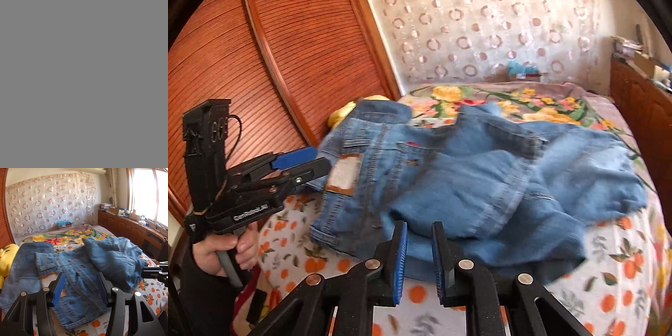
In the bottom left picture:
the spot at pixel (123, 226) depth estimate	4.8 feet
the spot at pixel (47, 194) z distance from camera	4.3 feet
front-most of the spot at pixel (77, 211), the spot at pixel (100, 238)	the spot at pixel (100, 238)
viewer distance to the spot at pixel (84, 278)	0.7 feet
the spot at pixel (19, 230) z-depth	4.7 feet
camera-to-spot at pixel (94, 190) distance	5.4 feet
